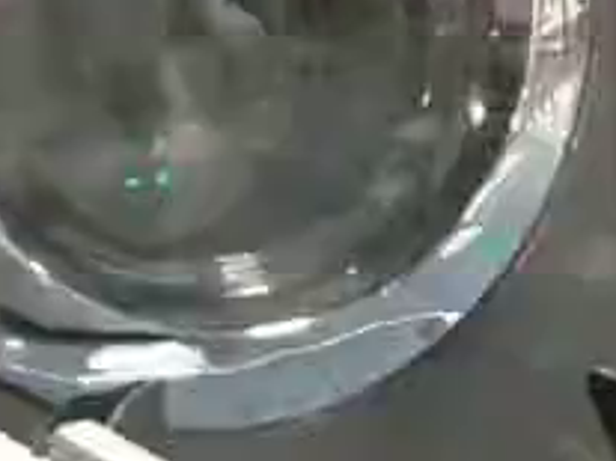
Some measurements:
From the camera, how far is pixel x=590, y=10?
Approximately 68.3 centimeters.

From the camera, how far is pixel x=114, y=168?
Approximately 67.6 centimeters.

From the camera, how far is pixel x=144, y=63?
Approximately 66.8 centimeters.

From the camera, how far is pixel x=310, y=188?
Approximately 71.0 centimeters.

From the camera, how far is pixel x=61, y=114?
Approximately 65.9 centimeters.

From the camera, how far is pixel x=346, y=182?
Approximately 71.1 centimeters.

